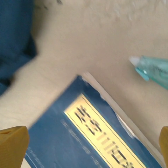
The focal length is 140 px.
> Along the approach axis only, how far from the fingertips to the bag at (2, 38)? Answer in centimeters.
7.0
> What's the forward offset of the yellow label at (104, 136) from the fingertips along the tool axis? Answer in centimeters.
2.5
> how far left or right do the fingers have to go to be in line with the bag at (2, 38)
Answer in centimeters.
left: 9.0
